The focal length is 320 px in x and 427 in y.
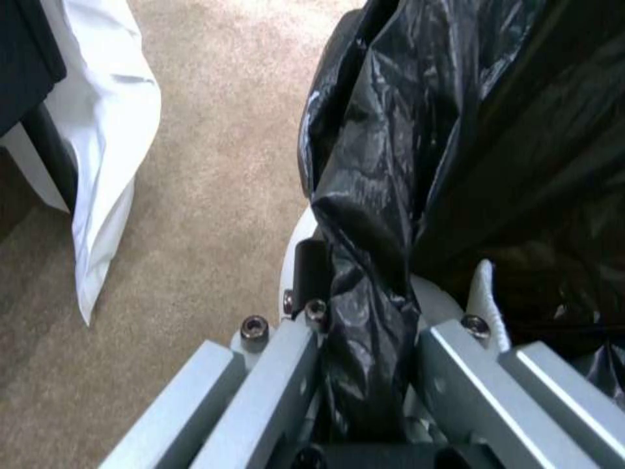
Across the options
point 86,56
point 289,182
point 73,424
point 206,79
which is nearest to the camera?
point 86,56

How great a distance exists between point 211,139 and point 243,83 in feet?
0.46

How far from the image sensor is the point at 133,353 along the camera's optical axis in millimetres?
383

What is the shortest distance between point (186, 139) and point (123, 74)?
9.03 inches

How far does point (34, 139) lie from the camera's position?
324mm

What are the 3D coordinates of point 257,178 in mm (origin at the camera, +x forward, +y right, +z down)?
(537, -93, -70)

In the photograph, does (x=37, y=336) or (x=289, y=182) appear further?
(x=289, y=182)

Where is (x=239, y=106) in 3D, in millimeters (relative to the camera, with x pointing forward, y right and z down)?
(615, -141, -186)

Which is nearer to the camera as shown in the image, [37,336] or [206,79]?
[37,336]

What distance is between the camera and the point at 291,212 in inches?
20.30

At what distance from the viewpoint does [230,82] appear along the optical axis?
0.64 metres

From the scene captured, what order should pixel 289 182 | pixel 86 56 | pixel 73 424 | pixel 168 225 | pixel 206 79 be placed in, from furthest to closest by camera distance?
pixel 206 79 > pixel 289 182 > pixel 168 225 > pixel 73 424 > pixel 86 56

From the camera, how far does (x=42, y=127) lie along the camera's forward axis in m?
0.32

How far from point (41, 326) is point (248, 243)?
0.26 m

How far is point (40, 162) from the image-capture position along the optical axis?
37.0 centimetres

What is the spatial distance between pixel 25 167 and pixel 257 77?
409 millimetres

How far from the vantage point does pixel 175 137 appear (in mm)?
553

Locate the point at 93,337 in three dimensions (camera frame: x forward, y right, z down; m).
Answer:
(0.384, -0.267, 0.094)

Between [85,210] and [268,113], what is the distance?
343 millimetres

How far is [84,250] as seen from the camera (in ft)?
1.19

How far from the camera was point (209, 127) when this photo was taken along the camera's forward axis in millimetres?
575

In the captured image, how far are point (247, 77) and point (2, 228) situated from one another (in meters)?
0.44

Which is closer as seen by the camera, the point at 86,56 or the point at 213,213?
the point at 86,56
